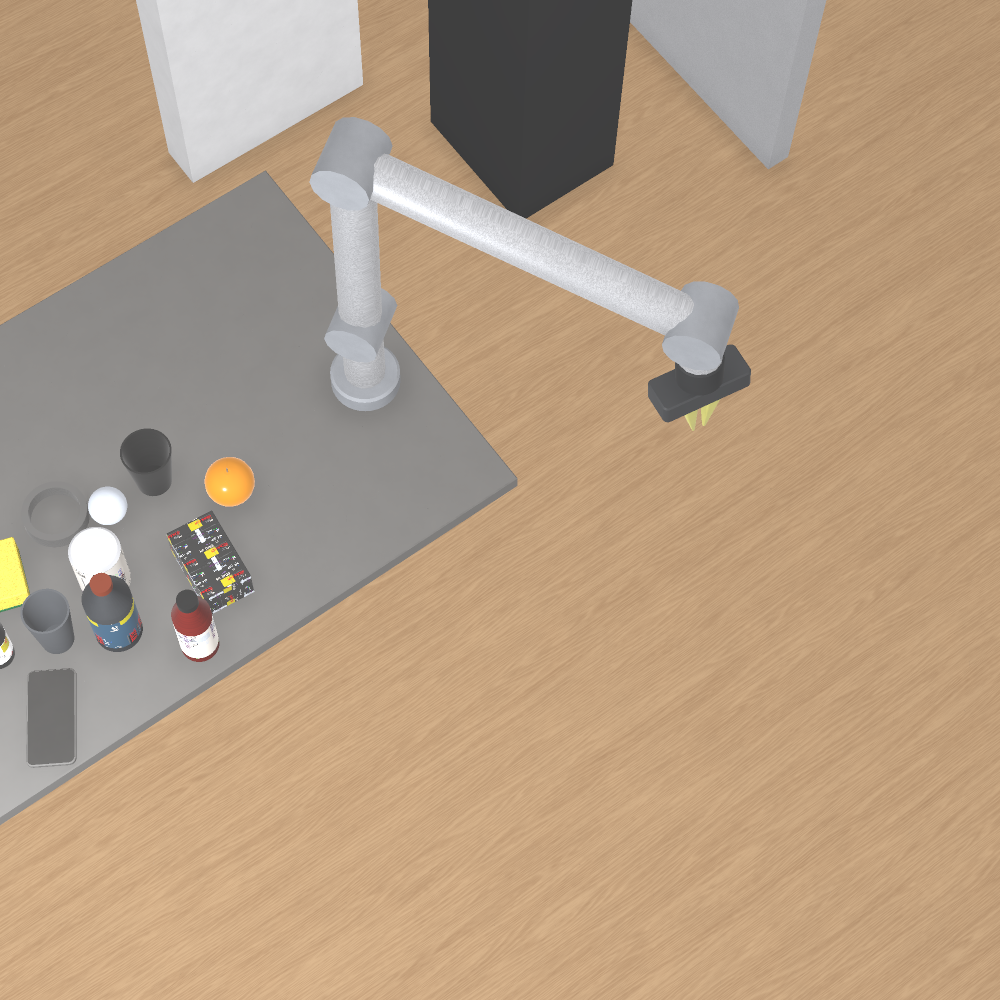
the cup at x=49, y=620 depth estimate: 3.0 m.
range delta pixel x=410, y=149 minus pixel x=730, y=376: 1.6 m.
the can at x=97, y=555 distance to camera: 3.0 m.
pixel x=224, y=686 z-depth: 3.9 m.
